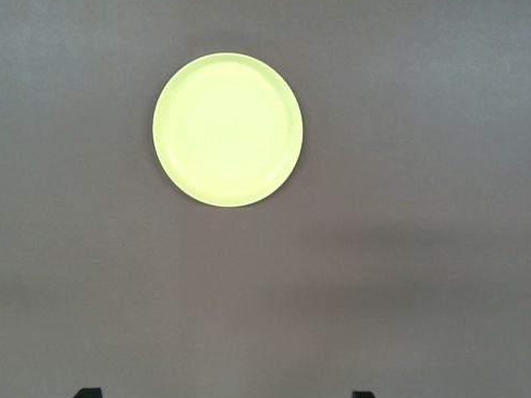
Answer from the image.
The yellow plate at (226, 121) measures 18.4 centimetres across.
